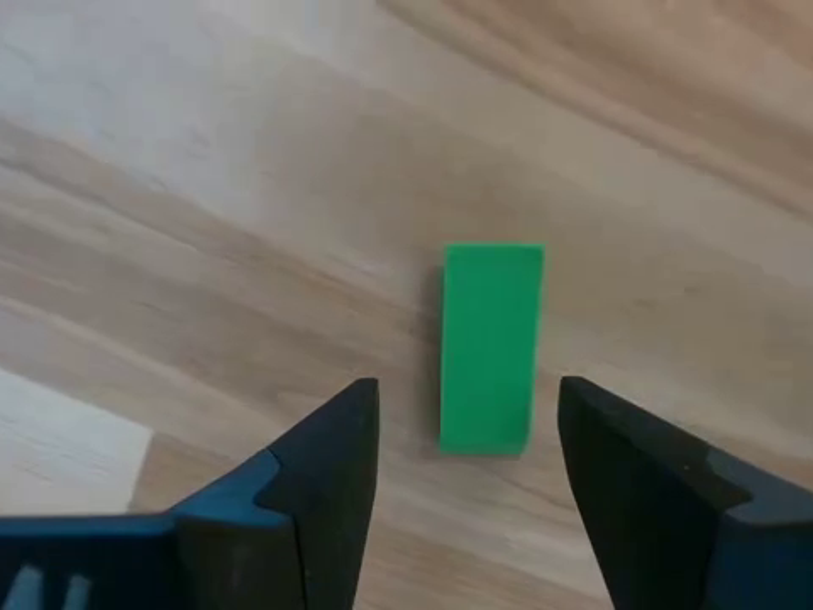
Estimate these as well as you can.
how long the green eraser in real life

about 1.7 in

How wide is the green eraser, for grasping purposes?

about 0.7 in

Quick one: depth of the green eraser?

about 4.1 in

